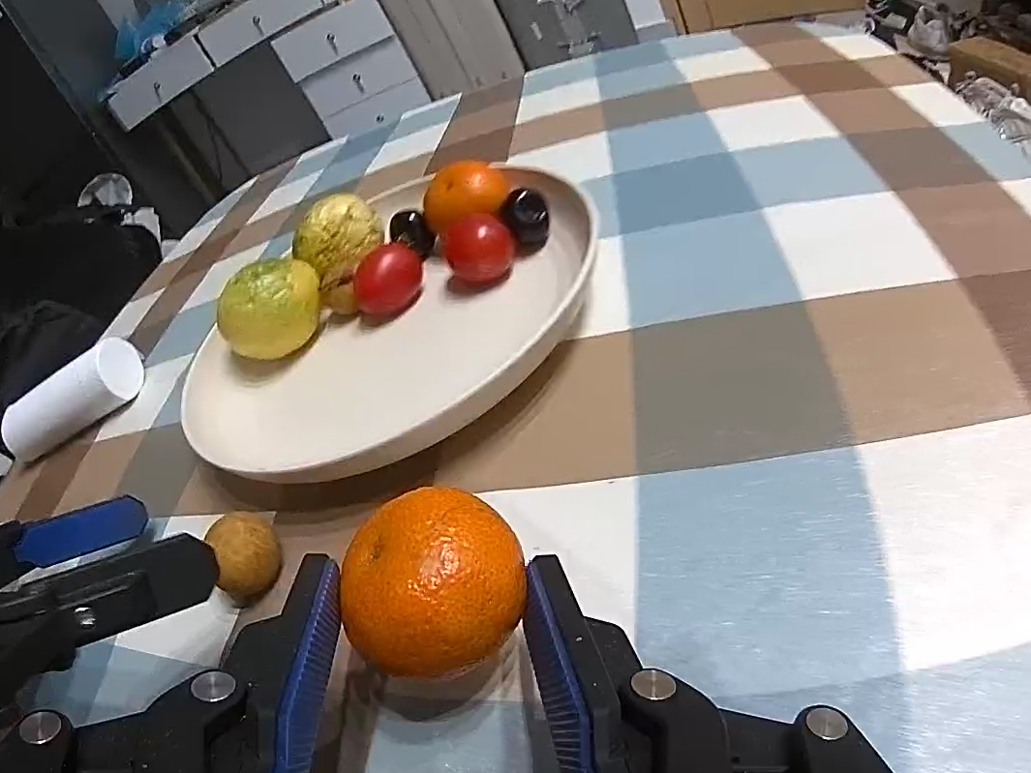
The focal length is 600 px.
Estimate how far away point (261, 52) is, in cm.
185.0
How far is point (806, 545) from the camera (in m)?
0.130
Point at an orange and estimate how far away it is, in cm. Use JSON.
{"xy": [434, 580], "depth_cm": 11.0}
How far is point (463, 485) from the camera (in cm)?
19.6
